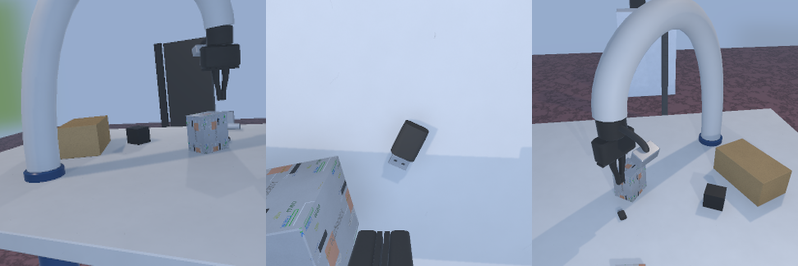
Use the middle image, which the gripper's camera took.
the plug at pixel column 407, row 144 camera range (cm) = 24.3
range to the box at pixel column 270, row 241 (cm) = 17.8
the box at pixel column 270, row 241 horizontal side vs hand = left
the box at pixel column 270, row 241 up/down from approach axis (gripper frame) (cm) = down 2.0
the plug at pixel column 407, row 144 horizontal side vs hand = right
